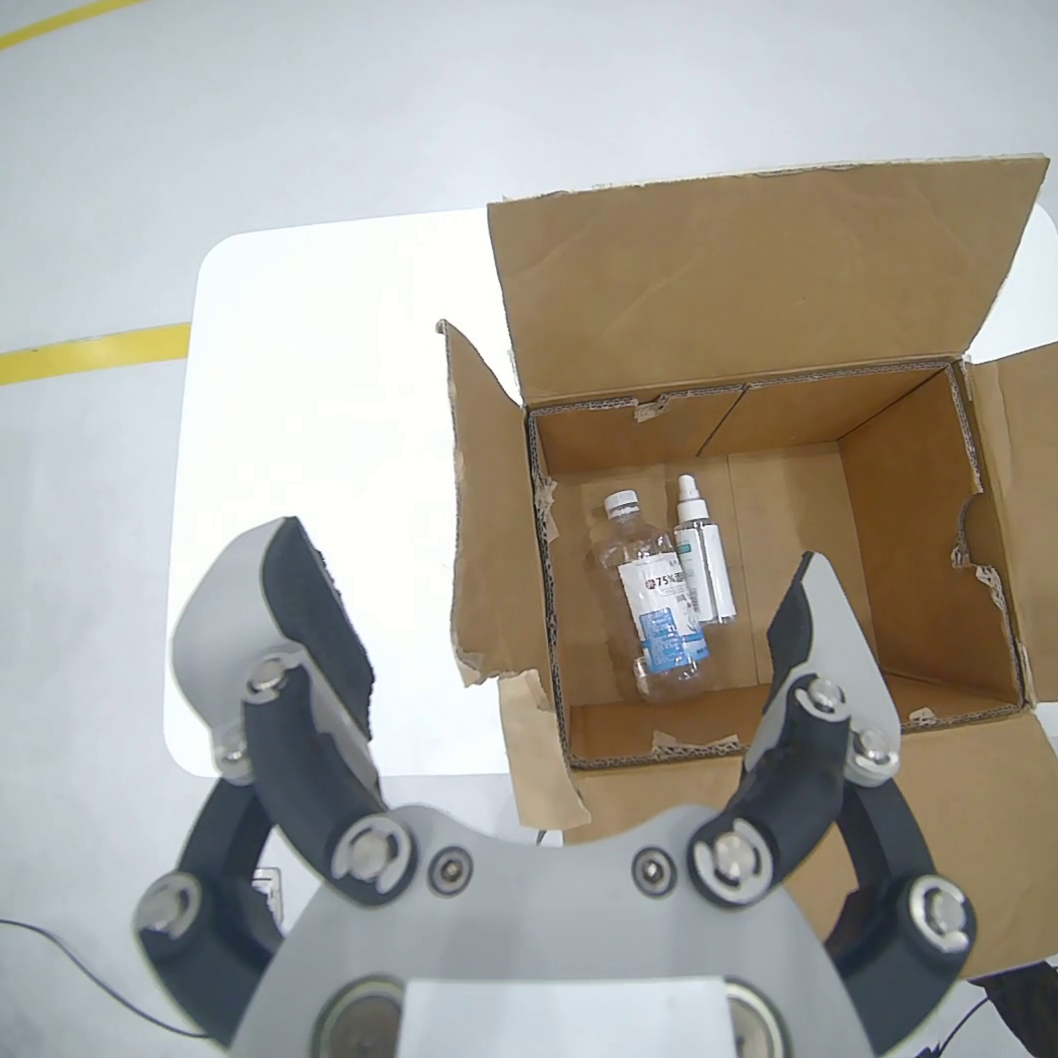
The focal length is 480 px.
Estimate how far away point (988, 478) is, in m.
0.30
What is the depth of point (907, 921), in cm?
6.4
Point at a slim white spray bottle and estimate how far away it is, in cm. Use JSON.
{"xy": [701, 562], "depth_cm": 42.0}
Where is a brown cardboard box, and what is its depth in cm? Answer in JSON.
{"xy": [916, 562], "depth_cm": 36.9}
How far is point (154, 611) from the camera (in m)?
1.08
